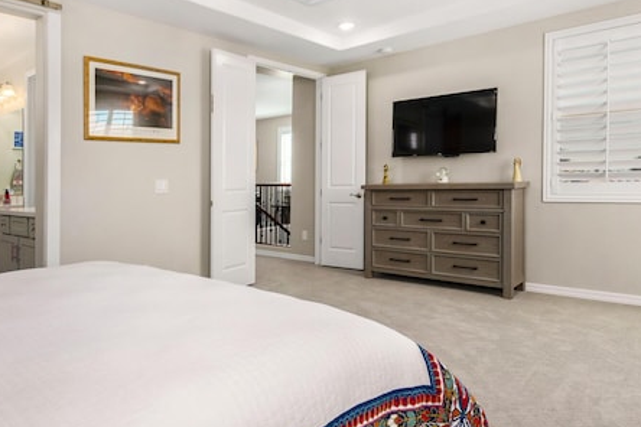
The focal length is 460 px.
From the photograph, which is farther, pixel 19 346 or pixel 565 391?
pixel 565 391

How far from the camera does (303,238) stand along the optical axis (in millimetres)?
6286

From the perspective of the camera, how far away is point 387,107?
537cm

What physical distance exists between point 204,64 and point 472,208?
2.88 m

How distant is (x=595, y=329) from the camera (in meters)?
3.19

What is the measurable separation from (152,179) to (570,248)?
148 inches

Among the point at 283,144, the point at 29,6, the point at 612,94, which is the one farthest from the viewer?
the point at 283,144

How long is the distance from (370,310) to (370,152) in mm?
2414

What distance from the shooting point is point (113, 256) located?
3807mm

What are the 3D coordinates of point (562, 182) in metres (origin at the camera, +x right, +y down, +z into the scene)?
(2.17, -0.28, 4.23)

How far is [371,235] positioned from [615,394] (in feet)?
9.52

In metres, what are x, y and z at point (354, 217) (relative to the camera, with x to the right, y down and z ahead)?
(0.40, 0.04, 5.51)

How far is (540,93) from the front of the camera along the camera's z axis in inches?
170

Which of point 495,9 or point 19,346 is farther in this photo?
point 495,9

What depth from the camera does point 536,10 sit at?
4052mm

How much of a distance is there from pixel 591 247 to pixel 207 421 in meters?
4.18

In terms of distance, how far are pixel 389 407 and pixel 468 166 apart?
159 inches

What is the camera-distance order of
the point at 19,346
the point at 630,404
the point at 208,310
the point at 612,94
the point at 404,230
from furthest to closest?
1. the point at 404,230
2. the point at 612,94
3. the point at 630,404
4. the point at 208,310
5. the point at 19,346

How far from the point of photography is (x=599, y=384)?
2310mm

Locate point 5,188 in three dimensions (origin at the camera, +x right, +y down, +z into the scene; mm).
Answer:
(-4130, -334, 5872)

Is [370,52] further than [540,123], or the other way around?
[370,52]

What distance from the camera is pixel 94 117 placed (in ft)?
11.9

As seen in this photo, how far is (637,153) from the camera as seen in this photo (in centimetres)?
385
